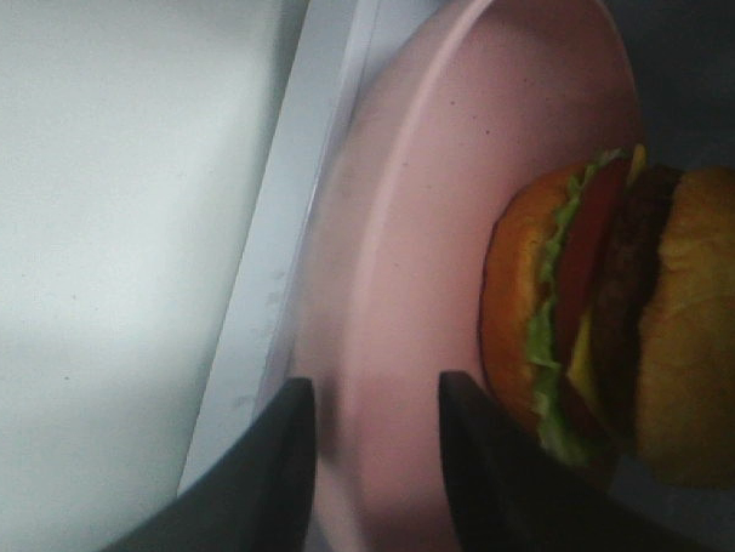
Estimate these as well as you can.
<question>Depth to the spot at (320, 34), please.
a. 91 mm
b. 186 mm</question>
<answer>b.</answer>
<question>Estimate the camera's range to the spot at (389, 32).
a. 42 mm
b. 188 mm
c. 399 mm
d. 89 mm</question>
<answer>b.</answer>
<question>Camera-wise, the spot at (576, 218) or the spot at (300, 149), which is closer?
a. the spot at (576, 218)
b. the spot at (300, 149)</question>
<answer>b.</answer>
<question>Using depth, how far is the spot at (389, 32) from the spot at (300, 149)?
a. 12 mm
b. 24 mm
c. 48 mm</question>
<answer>c.</answer>
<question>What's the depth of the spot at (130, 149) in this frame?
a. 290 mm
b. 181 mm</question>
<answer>b.</answer>
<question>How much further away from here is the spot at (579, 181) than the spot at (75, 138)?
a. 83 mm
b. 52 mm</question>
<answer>b.</answer>
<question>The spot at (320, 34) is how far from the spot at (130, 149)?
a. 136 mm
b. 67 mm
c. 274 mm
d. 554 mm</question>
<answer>b.</answer>
